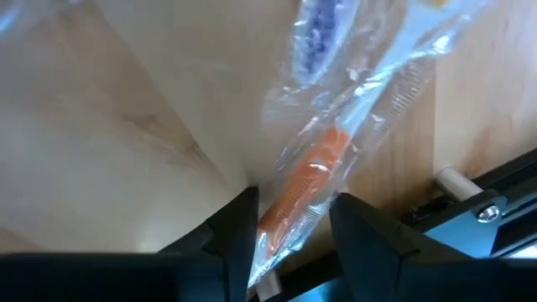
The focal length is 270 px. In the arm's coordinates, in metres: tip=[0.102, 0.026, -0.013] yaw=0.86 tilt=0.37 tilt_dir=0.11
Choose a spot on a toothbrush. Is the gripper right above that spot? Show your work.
Toothbrush: at (430, 13)
Spot straight below the gripper: (295, 198)
Gap right in the image ≈ 0.042 m
Gap up in the image ≈ 0.064 m
Image right, in the arm's axes = (cos(yaw), sin(yaw)) = (cos(0.86), sin(0.86)) = (0.652, 0.758)
Image up, in the arm's axes = (-sin(yaw), cos(yaw)) = (-0.758, 0.652)
Move = gap right × image right + gap up × image up = 0.042 × (0.652, 0.758) + 0.064 × (-0.758, 0.652) = (-0.021, 0.074) m
Target = tip + move = (0.102, 0.026) + (-0.021, 0.074) = (0.081, 0.100) m
Distance to move = √((-0.021)² + 0.074²) = 0.077 m
Lined up (within 0.02 m)? 0.077 ≥ 0.02, so no
